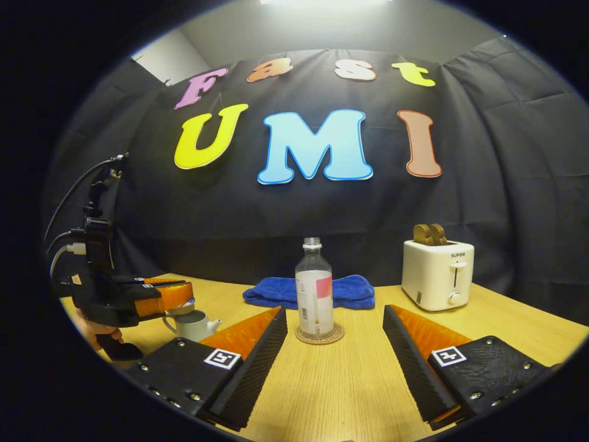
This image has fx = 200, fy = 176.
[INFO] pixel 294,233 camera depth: 0.55 meters.
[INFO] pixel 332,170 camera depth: 0.54 meters.
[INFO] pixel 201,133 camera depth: 0.65 meters.
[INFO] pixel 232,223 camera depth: 0.59 meters.
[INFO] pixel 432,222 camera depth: 0.49 meters.
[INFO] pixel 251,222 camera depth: 0.58 meters.
